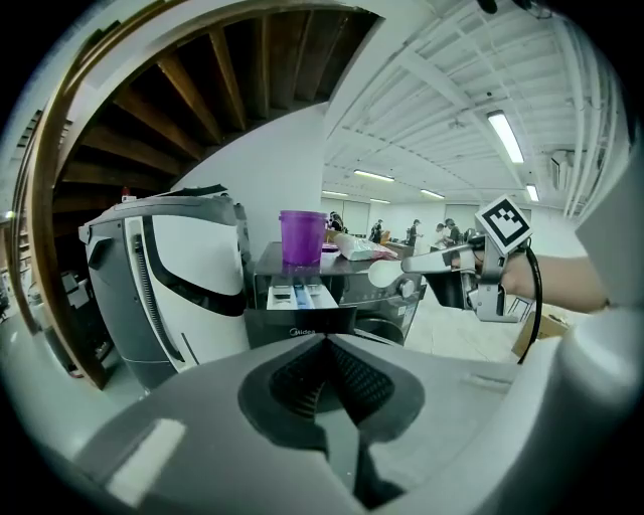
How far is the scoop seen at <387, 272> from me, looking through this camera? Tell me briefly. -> I'd say 246 millimeters.
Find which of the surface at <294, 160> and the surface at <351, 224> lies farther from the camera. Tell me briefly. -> The surface at <351, 224>, by depth.
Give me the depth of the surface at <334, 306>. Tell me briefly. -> Roughly 347 millimeters.
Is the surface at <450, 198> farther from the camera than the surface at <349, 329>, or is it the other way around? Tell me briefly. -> I'd go with the surface at <450, 198>.
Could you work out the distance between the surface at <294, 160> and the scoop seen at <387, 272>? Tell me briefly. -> Approximately 1827 millimeters.
